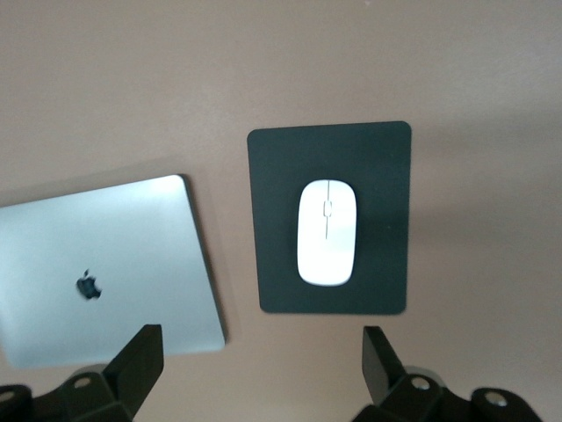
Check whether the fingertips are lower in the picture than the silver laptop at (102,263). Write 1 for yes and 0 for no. 1.
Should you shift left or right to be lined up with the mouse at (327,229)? Going by the photo, right.
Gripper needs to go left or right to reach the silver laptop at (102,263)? My answer: left.
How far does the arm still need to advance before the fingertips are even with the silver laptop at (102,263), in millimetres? I'd say 229 mm.
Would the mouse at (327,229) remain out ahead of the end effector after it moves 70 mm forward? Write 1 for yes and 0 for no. 1
